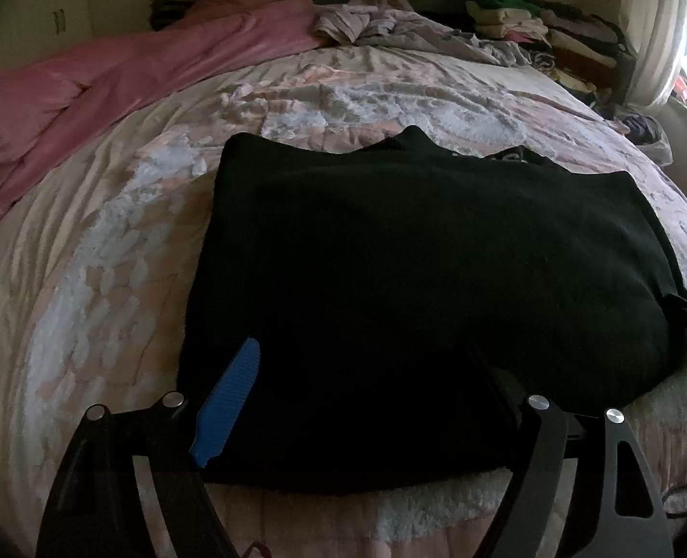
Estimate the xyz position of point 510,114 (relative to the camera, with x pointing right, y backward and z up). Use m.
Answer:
(0.250, -0.347, 0.245)

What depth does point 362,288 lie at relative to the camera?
132 mm

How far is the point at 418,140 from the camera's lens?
0.229 meters

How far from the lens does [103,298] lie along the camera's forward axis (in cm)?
16.2

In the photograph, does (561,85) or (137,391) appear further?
(561,85)

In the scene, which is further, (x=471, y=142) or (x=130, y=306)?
(x=471, y=142)

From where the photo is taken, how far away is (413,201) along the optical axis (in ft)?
0.546

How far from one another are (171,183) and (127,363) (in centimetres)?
16.6

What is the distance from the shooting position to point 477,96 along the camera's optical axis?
36.0 cm

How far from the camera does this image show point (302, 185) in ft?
0.564

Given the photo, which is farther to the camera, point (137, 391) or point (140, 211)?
point (140, 211)

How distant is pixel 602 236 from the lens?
0.161m

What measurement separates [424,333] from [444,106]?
0.340 meters

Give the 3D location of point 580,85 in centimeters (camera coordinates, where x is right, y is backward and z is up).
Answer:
(131.1, -98.1, 106.2)

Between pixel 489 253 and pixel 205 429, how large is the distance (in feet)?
0.488

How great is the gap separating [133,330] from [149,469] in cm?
8.5

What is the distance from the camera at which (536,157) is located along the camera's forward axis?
0.241 m

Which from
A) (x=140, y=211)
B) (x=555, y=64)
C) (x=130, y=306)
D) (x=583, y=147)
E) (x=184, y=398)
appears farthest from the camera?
(x=555, y=64)

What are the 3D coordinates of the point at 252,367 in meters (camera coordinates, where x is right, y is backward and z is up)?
(-0.033, -0.102, -0.032)

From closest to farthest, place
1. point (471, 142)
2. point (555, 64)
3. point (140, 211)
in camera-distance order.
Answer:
point (140, 211), point (471, 142), point (555, 64)

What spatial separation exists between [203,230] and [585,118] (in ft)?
2.528

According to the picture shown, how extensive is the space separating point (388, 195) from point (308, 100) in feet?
0.852

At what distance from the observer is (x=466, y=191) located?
178 millimetres
